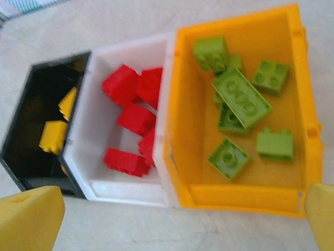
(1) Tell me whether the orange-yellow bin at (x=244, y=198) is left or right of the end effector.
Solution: Right, judging by the image.
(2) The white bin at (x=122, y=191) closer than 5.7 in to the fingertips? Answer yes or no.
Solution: No
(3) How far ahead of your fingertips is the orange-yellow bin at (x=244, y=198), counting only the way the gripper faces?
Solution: Estimated 3.1 in.
